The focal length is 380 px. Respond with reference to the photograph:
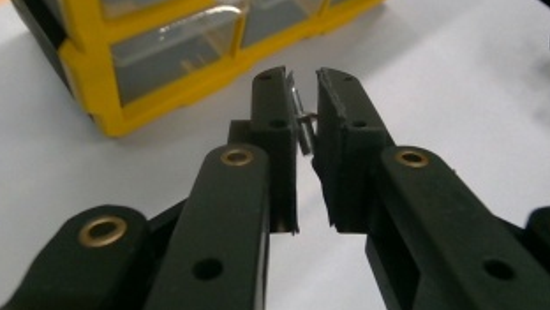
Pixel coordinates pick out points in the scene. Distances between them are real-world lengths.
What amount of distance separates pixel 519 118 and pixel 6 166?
530 mm

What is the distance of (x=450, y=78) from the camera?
0.459 metres

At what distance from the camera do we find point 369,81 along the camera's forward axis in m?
0.424

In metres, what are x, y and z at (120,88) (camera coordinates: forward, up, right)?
(0.287, 0.050, -0.116)

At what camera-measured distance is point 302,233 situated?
1.061 ft

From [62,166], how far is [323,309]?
232mm

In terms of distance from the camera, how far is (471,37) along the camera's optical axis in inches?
20.03

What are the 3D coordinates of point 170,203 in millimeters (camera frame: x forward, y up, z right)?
(308, -38, -83)

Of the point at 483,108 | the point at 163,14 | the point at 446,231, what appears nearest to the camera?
the point at 446,231

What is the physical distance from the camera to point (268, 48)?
0.384 m

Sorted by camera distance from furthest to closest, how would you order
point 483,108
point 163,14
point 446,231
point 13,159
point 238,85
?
point 483,108
point 238,85
point 13,159
point 163,14
point 446,231

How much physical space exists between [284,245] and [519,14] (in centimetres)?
52.9

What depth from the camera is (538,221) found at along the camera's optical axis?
0.213 feet

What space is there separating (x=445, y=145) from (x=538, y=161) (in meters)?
0.122

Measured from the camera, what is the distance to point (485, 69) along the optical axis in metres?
0.485

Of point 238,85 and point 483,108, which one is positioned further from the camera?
point 483,108

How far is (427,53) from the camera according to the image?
1.541 feet

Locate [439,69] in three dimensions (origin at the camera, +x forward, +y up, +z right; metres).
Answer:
(0.463, 0.105, 0.203)

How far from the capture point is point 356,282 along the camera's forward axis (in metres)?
0.315

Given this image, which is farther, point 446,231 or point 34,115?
point 34,115

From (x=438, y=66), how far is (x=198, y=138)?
311 mm

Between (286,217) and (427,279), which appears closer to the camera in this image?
(427,279)

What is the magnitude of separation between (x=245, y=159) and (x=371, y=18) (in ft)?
1.480
